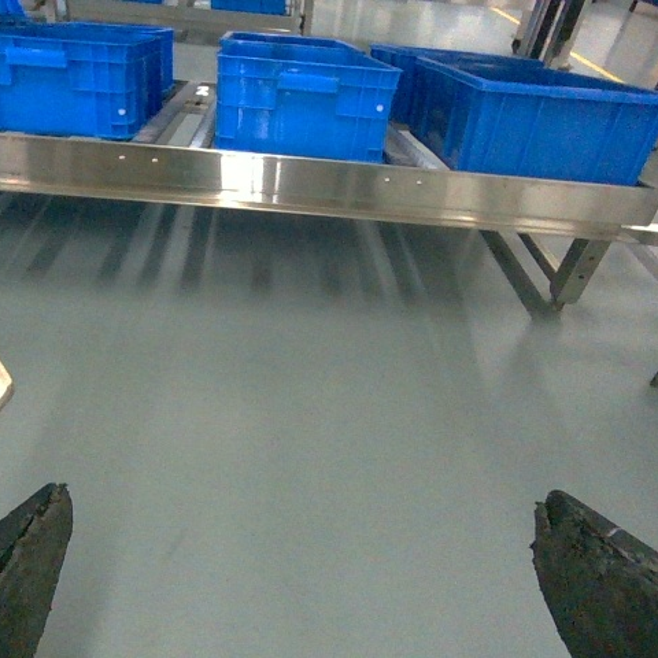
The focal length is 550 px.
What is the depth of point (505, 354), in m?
1.11
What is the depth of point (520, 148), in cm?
96.7
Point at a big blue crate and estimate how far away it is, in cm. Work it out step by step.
Pixel: (294, 99)
Endpoints: (218, 92), (390, 107)
Size in the image = √((390 − 218)² + (107 − 92)²) = 173 px
Actual size ≈ 30.4 cm
Distance from the camera = focal length × actual size ÷ size in the image = 550 × 30.4 ÷ 173 = 96.6 cm
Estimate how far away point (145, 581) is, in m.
0.74
